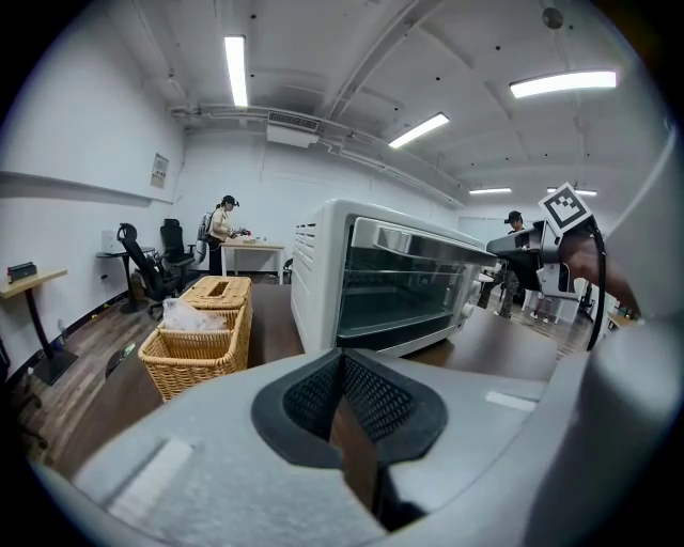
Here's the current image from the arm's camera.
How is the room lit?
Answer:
Brightly, by ceiling lights
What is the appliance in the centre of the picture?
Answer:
Oven
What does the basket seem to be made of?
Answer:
Woven wicker
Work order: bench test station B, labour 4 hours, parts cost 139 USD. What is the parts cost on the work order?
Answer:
139 USD
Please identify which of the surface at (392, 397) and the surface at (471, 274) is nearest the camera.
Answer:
The closer one is the surface at (392, 397).
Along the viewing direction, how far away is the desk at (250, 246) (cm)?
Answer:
233 cm.
